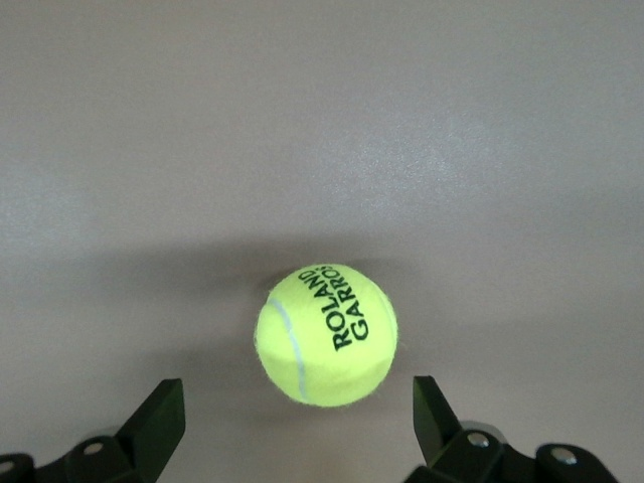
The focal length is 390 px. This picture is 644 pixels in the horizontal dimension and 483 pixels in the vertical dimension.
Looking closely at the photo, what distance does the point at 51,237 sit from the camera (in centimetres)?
22.0

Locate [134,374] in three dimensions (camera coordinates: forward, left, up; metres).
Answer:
(0.225, 0.111, -0.077)

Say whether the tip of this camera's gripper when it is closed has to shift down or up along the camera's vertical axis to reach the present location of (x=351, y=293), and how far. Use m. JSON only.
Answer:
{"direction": "up", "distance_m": 0.037}

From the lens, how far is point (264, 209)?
21.7cm

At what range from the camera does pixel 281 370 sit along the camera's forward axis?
171 mm

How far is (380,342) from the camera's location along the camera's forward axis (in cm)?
17.0

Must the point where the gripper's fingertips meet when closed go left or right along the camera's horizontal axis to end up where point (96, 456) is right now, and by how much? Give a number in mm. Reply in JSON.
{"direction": "left", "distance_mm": 48}

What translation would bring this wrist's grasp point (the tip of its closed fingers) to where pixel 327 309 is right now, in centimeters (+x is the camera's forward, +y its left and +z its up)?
(0.3, -1.2, 3.1)

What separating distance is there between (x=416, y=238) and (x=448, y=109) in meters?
0.073

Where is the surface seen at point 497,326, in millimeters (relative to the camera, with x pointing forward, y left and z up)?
(221, -99, -48)

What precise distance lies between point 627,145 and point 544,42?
0.238 ft

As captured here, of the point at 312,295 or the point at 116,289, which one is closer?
the point at 312,295

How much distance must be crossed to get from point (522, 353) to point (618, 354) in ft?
0.180

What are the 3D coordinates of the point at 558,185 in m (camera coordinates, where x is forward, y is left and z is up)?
(0.215, -0.130, 0.032)

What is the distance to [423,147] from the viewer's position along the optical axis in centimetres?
21.4

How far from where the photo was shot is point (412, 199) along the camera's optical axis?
0.216 metres

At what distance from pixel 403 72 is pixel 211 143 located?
11.2 cm

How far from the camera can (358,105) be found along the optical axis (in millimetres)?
213

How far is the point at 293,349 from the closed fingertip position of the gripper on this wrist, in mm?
15

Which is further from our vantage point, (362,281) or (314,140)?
(314,140)

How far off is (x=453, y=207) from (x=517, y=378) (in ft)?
0.348

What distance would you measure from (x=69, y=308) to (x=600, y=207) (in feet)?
1.005

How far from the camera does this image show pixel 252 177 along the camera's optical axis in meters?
0.216

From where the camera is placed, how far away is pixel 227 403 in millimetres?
226

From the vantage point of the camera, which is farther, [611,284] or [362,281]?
[611,284]
